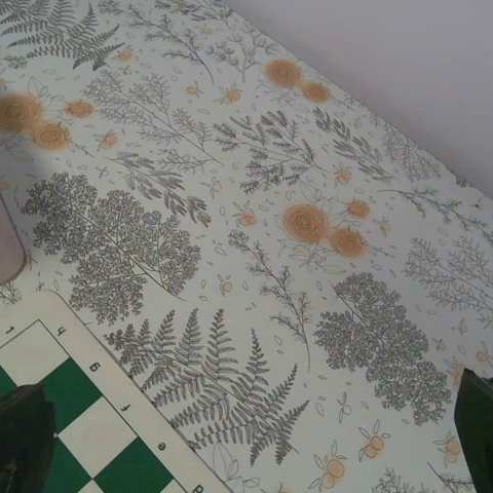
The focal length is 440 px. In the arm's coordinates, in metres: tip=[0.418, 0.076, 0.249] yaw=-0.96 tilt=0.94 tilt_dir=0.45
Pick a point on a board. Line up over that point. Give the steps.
Board: at (121, 452)
Spot straight below the gripper: (197, 456)
Gap right in the picture ≈ -0.050 m
Gap up in the picture ≈ 0.001 m
Picture right, in the arm's axes = (cos(yaw), sin(yaw)) = (cos(-0.96), sin(-0.96)) = (0.574, -0.819)
Picture up, in the arm's axes = (-sin(yaw), cos(yaw)) = (0.819, 0.574)
Move = gap right × picture right + gap up × picture up = -0.050 × (0.574, -0.819) + 0.001 × (0.819, 0.574) = (-0.028, 0.042) m
Goal = tip + move = (0.418, 0.076) + (-0.028, 0.042) = (0.390, 0.118) m
Distance to move = √((-0.028)² + 0.042²) = 0.050 m
Lined up already (within 0.02 m)? 0.050 ≥ 0.02, so no
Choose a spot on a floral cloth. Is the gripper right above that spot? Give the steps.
Floral cloth: at (294, 272)
Spot straight below the gripper: (197, 456)
Gap right in the picture ≈ 0.072 m
Gap up in the picture ≈ 0.141 m
Picture right, in the arm's axes = (cos(yaw), sin(yaw)) = (cos(-0.96), sin(-0.96)) = (0.574, -0.819)
Picture up, in the arm's axes = (-sin(yaw), cos(yaw)) = (0.819, 0.574)
Move = gap right × picture right + gap up × picture up = 0.072 × (0.574, -0.819) + 0.141 × (0.819, 0.574) = (0.157, 0.022) m
Goal = tip + move = (0.418, 0.076) + (0.157, 0.022) = (0.575, 0.098) m
Distance to move = √(0.157² + 0.022²) = 0.159 m
Lined up (within 0.02 m)? 0.159 ≥ 0.02, so no
